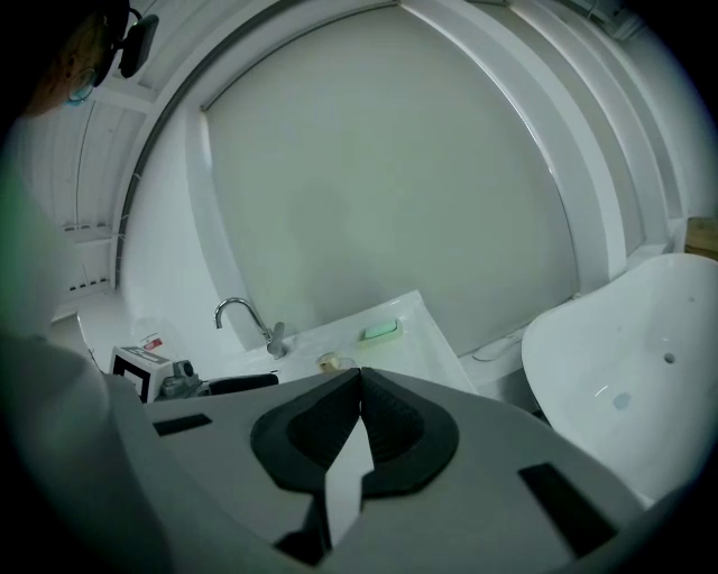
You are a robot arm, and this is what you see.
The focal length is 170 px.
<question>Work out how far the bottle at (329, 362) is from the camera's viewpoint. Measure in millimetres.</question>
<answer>224 millimetres</answer>
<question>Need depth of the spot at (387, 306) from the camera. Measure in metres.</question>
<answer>0.52 metres</answer>
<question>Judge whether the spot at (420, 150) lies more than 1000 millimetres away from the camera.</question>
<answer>nope</answer>
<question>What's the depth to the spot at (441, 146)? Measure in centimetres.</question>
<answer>51 centimetres</answer>
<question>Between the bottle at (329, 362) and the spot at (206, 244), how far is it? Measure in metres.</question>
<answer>0.88 metres</answer>
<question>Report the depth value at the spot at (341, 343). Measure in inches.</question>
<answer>20 inches</answer>
